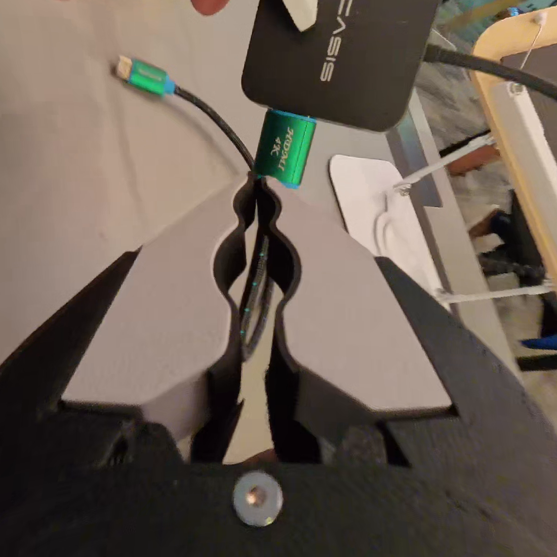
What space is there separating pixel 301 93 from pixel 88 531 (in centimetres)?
13.0

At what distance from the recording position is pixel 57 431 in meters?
0.06

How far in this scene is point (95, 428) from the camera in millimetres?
63

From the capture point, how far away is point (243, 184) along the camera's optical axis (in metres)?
0.12

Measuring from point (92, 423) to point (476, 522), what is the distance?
0.172 feet

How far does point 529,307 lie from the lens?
3.13 m

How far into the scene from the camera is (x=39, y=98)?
0.731 feet

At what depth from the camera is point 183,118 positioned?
0.30 metres

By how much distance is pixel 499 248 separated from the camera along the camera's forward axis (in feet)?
5.86

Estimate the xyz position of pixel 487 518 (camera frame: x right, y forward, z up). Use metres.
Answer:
(0.024, 0.055, -0.027)

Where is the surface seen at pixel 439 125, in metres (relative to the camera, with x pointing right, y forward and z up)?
(1.181, 2.933, 1.155)

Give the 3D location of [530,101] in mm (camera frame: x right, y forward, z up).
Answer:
(208, 331, 150)

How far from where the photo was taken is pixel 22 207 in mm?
208

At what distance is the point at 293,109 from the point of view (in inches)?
5.41
